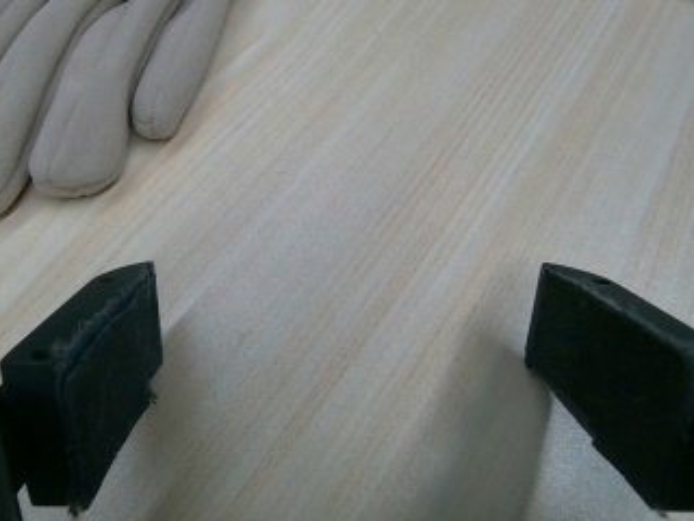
The spot at (105,187) has a depth from the camera of 0.120 metres.
In camera coordinates, the spot at (382,109) has a depth of 0.141 metres.
The 3D distance between the spot at (148,215) and the spot at (467,90) comes to 0.101 metres.
In this image, the depth of the spot at (148,215) is roughly 0.118 metres.
The estimated depth of the spot at (467,90) from the camera is 0.148 metres.
Between the spot at (83,478) and the spot at (133,59), the one that lies farther from the camera is the spot at (133,59).
